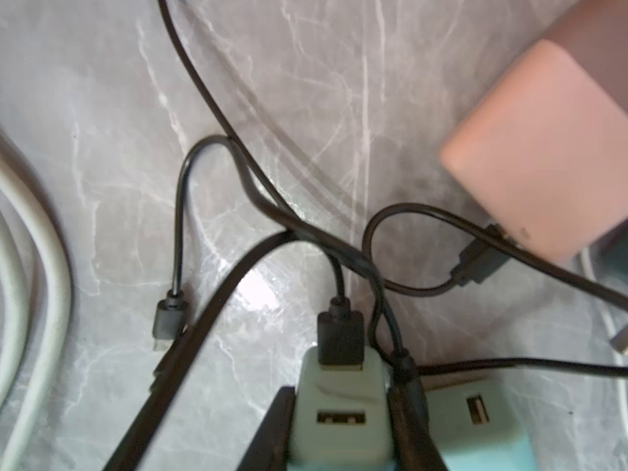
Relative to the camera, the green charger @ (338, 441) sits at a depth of 0.07 m.
